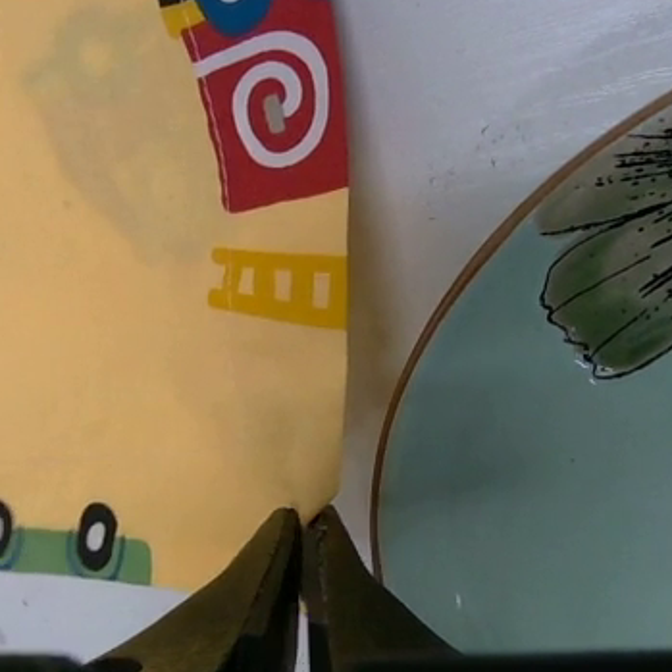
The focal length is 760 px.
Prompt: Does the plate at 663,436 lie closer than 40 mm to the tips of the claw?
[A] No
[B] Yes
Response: A

